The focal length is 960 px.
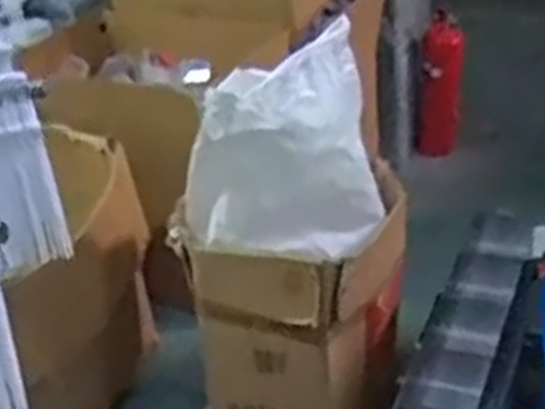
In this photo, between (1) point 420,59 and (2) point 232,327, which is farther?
(1) point 420,59

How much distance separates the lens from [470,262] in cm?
190.5

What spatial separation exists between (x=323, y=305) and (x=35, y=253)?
1290mm

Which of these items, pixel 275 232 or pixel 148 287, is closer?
pixel 275 232

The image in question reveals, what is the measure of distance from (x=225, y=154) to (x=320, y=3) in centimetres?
109.1

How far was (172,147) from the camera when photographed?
82.59 inches

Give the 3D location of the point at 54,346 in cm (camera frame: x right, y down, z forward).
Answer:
(-42.1, 27.5, 186.6)

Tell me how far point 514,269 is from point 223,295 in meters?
0.63

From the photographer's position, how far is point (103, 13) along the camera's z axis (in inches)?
108.22

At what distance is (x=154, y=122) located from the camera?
208.2cm

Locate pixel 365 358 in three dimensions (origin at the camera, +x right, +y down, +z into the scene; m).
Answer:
(0.176, 0.290, 1.795)

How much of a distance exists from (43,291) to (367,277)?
620 mm

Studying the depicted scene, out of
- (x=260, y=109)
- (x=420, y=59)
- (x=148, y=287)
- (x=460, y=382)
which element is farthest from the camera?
(x=420, y=59)

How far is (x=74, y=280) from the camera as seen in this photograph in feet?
6.12

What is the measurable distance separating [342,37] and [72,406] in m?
0.90

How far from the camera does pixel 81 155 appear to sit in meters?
2.13

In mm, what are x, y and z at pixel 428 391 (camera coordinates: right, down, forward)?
(275, 329, 1672)

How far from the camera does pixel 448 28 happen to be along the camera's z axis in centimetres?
283.5

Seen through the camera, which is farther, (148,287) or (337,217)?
(148,287)

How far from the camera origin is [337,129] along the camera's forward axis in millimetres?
1628

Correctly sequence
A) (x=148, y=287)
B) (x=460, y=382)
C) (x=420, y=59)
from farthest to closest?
1. (x=420, y=59)
2. (x=148, y=287)
3. (x=460, y=382)

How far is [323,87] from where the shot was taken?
1585 millimetres

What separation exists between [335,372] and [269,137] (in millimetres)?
472
